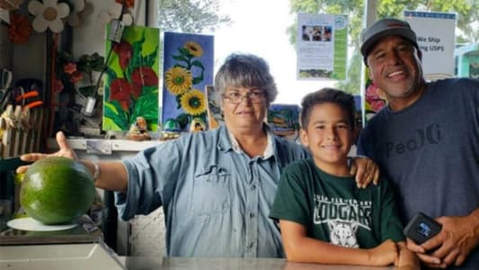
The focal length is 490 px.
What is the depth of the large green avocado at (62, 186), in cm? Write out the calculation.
Endpoints: (19, 192), (96, 192)
Real size: about 13.4 cm
Size in the image = 96 - 19 = 77 px
Depth = focal length * real size / size in the image = 490 * 13.4 / 77 = 85.3 cm
